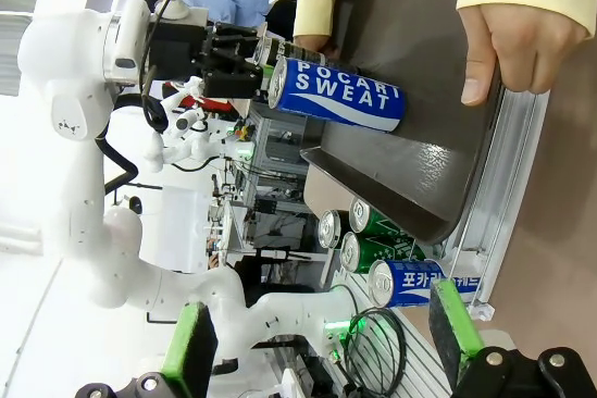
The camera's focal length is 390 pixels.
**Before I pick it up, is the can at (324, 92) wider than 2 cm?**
Yes

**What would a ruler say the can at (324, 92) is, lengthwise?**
14.4 cm

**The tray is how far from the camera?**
44.7 cm

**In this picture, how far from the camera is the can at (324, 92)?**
37.7 cm

